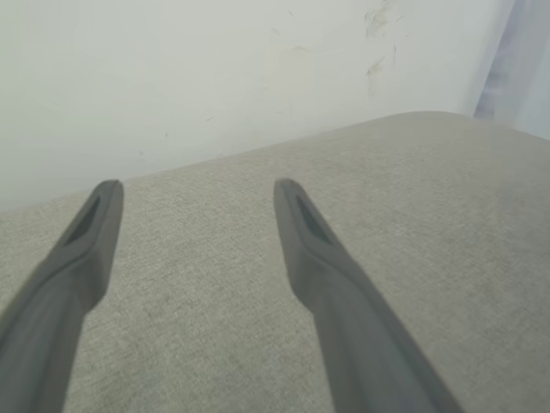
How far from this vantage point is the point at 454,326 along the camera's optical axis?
222 mm

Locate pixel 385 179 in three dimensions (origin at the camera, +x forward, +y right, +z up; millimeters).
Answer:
(362, 98, 25)

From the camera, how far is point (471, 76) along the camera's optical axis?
3.140 feet

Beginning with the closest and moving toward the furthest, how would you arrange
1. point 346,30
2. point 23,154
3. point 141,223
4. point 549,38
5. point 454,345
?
point 454,345
point 141,223
point 23,154
point 346,30
point 549,38

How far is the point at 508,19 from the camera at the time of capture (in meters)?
0.922

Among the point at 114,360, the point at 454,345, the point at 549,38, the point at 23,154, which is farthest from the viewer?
the point at 549,38

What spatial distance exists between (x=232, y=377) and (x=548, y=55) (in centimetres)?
105.7

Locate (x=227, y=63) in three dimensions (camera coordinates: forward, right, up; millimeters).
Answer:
(508, -64, 197)

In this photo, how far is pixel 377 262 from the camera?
25.8 cm

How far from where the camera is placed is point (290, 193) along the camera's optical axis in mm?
102

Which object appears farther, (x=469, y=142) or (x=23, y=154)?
(x=469, y=142)

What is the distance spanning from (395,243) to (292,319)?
10.4cm

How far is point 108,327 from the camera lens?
0.617 ft

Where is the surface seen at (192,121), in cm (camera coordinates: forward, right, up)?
(51.6, -11.3, 11.8)

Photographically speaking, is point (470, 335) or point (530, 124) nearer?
point (470, 335)

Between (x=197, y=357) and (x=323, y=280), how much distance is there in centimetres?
12.4

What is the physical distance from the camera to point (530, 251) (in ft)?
0.956

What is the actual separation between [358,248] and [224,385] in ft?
0.433

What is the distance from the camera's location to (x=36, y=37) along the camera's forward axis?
338mm

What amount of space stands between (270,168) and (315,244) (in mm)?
280

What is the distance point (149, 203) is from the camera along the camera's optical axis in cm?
29.2

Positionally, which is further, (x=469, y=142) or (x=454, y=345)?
(x=469, y=142)

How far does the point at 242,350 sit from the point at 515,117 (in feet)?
3.431
